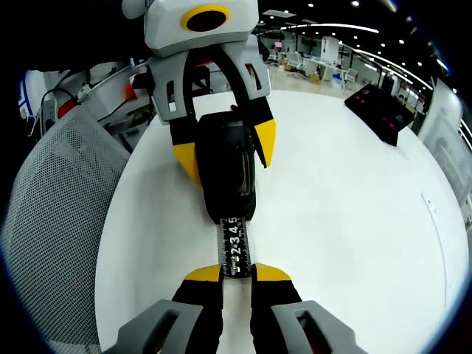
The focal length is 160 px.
To fit around the tape measure, the fingers should spread 2 cm.
